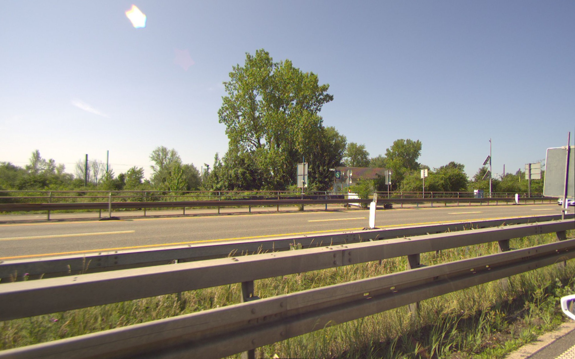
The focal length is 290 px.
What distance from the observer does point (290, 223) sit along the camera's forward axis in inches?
525

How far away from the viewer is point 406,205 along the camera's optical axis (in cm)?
2421

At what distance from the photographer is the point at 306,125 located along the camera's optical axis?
2653cm

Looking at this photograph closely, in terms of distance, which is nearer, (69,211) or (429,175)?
(69,211)

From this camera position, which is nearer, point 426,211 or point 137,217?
point 137,217

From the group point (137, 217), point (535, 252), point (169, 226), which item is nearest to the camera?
point (535, 252)

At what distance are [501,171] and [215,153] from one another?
78.6 meters

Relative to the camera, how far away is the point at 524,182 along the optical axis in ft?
152

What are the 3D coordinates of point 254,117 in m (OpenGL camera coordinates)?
(-4.57, 8.01, -38.37)

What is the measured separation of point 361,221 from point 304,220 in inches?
110

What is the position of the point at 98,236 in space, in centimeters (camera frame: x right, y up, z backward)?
(-631, -172, -972)

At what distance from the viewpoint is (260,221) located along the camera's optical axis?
1388 cm

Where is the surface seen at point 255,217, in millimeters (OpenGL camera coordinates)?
(-1732, -1738, -14903)

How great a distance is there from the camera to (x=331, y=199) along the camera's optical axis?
2150 cm

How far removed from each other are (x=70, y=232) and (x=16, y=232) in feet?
5.69

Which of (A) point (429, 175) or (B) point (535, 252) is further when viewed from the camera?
(A) point (429, 175)

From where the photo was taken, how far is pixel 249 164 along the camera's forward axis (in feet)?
88.9

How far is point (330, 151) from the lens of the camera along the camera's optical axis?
28.9 meters

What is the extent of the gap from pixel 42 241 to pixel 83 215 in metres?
6.44

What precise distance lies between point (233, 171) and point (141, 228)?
1547cm

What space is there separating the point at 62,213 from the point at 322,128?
21313 mm

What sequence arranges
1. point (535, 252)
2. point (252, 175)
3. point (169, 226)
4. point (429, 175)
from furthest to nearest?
1. point (429, 175)
2. point (252, 175)
3. point (169, 226)
4. point (535, 252)

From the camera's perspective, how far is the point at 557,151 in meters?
9.96
